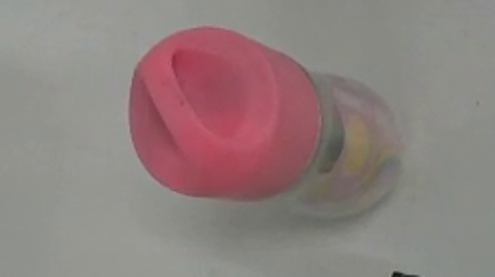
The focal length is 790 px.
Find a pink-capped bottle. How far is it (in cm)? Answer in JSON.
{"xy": [230, 120], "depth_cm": 18.4}
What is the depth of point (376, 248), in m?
0.290
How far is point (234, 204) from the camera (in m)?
0.317
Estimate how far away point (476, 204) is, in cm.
27.5
